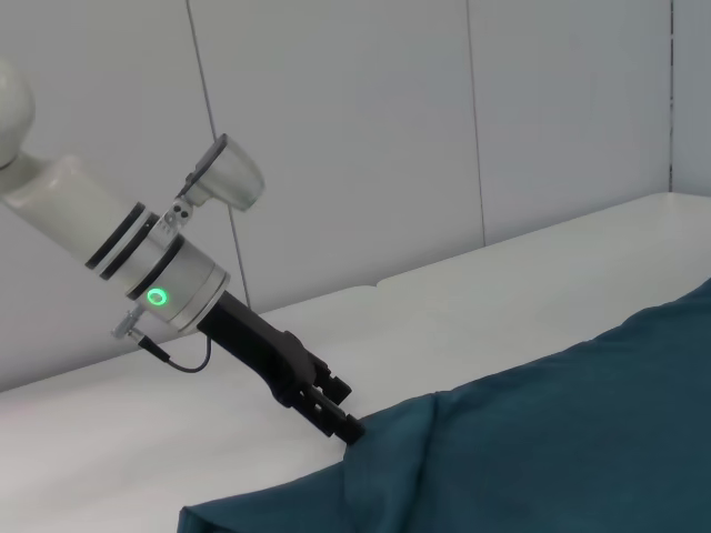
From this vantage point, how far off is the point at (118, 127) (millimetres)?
751

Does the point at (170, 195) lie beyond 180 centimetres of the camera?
nope

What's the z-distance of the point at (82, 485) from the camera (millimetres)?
560

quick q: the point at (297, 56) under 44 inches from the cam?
yep

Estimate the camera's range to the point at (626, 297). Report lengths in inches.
30.5

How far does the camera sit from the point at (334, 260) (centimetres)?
92.4

